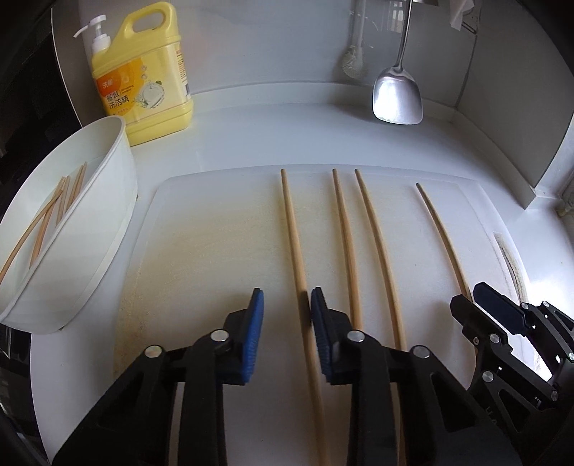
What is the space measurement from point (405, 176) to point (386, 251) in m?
0.104

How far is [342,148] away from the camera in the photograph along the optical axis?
23.9 centimetres

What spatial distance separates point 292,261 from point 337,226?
0.148 feet

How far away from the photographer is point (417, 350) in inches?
2.45

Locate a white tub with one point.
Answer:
[90,229]

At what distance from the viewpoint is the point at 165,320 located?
122mm

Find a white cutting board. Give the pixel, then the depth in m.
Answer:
[215, 251], 0.150 m

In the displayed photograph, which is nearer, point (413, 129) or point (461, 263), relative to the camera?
point (461, 263)

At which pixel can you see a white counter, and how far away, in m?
(269, 136), 0.253 m

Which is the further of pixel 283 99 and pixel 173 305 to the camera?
pixel 283 99

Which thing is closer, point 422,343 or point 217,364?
point 217,364

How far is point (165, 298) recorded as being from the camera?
13.0cm

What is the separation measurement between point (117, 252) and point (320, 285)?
17.9 cm

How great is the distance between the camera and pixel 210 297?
0.433 ft

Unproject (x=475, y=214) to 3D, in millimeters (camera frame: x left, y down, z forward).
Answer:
(-206, -29, 175)

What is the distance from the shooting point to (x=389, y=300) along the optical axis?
12.8 centimetres

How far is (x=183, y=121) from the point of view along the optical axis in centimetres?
26.7

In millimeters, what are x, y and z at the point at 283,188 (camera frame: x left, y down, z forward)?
(3, -44, 182)

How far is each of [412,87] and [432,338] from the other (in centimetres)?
34.5

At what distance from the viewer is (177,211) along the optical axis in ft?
0.567
